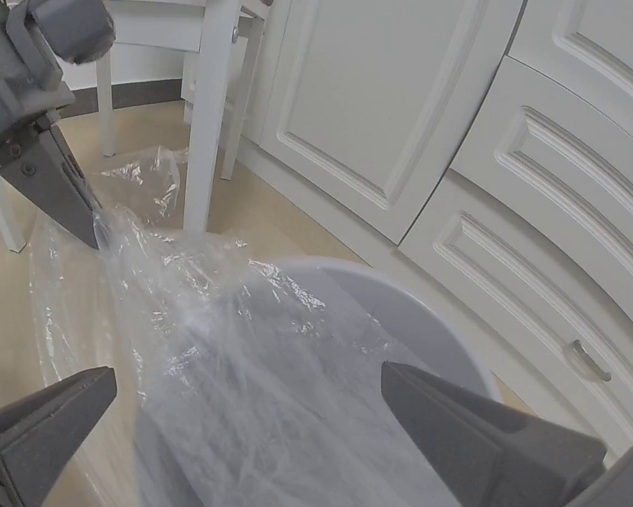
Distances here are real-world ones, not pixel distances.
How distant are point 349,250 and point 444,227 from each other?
216 millimetres

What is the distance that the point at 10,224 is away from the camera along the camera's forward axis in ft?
0.926

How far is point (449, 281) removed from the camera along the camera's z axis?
516 mm

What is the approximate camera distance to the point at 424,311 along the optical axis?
0.743 feet

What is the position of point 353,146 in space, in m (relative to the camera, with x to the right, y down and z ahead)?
(0.075, -0.197, 0.526)

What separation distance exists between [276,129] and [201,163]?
405 millimetres

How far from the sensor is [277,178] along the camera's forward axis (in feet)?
2.251

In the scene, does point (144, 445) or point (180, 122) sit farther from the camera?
point (180, 122)

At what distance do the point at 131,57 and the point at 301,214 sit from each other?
829mm

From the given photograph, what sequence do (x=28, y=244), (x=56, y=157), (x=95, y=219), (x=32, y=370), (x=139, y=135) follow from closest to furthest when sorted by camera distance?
(x=56, y=157)
(x=95, y=219)
(x=32, y=370)
(x=28, y=244)
(x=139, y=135)

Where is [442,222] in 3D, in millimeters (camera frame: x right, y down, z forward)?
(216, -48, 484)

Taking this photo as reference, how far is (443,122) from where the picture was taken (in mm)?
414

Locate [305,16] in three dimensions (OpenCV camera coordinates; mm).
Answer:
(4, -449, 448)

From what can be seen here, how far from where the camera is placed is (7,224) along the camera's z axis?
277mm

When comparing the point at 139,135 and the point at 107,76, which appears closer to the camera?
the point at 107,76

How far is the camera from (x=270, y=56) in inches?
20.98

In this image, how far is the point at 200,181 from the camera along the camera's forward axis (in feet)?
0.895

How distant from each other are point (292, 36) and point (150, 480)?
0.662 m

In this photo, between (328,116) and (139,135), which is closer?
(328,116)

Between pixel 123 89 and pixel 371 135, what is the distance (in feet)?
2.930

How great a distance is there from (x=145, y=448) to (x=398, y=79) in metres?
0.533

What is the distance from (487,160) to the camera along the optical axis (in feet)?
1.278

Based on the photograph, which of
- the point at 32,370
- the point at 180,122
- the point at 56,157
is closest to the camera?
the point at 56,157
